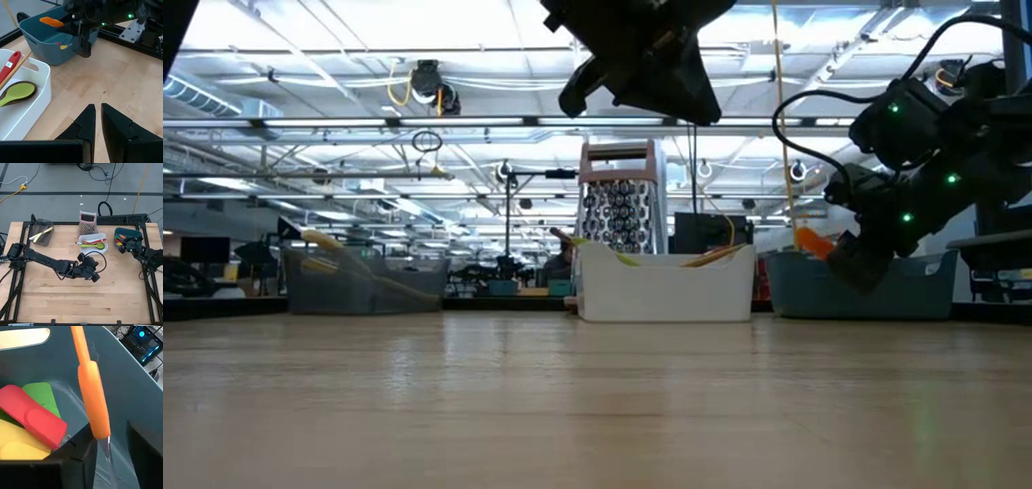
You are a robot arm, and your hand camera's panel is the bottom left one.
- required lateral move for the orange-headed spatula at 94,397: left
